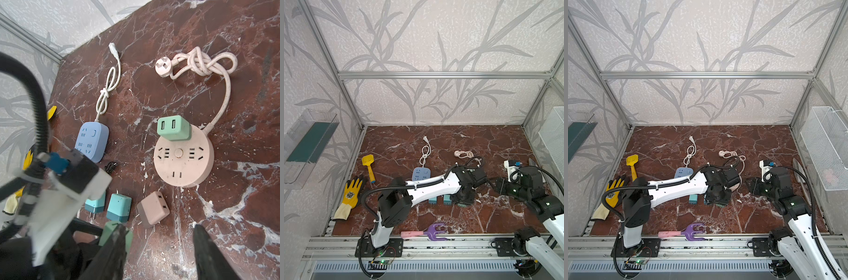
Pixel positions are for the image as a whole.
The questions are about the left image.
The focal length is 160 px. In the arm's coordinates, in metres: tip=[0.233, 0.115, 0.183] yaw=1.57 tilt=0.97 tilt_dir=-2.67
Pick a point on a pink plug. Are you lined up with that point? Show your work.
Pink plug: pixel (152, 208)
Spot straight below the gripper: (220, 214)
Gap right in the image ≈ -0.104 m
Gap up in the image ≈ 0.008 m
Image right, in the arm's axes = (cos(yaw), sin(yaw)) = (cos(1.57), sin(1.57)) = (0.001, 1.000)
Image up, in the arm's axes = (-sin(yaw), cos(yaw)) = (-1.000, 0.001)
Move = gap right × image right + gap up × image up = -0.104 × (0.001, 1.000) + 0.008 × (-1.000, 0.001) = (-0.008, -0.104) m
Goal = tip + move = (0.233, 0.115) + (-0.008, -0.104) = (0.225, 0.011) m
Distance to move = √((-0.008)² + (-0.104)²) = 0.104 m
Lined up (within 0.02 m)? 0.104 ≥ 0.02, so no
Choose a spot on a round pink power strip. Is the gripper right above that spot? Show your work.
Round pink power strip: pixel (183, 157)
Spot straight below the gripper: (220, 214)
Gap right in the image ≈ -0.040 m
Gap up in the image ≈ 0.080 m
Image right, in the arm's axes = (cos(yaw), sin(yaw)) = (cos(1.57), sin(1.57)) = (0.001, 1.000)
Image up, in the arm's axes = (-sin(yaw), cos(yaw)) = (-1.000, 0.001)
Move = gap right × image right + gap up × image up = -0.040 × (0.001, 1.000) + 0.080 × (-1.000, 0.001) = (-0.080, -0.040) m
Goal = tip + move = (0.233, 0.115) + (-0.080, -0.040) = (0.153, 0.075) m
Distance to move = √((-0.080)² + (-0.040)²) = 0.089 m
Lined up (within 0.02 m)? 0.089 ≥ 0.02, so no
